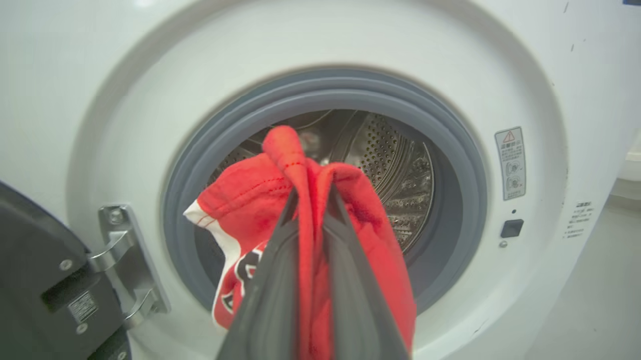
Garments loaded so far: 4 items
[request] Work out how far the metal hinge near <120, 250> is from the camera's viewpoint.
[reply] 22.5 centimeters
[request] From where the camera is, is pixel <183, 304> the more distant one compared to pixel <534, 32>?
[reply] yes
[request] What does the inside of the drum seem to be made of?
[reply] The drum seems to be made of shiny metal with small holes in it.
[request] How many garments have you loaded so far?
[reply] 4 items
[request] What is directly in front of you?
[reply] A white front-loading washing machine with its door open is in front of me.
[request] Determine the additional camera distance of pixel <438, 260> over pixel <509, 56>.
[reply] 11.5 centimeters
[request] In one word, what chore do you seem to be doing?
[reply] Laundry
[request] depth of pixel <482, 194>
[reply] 25.6 centimeters
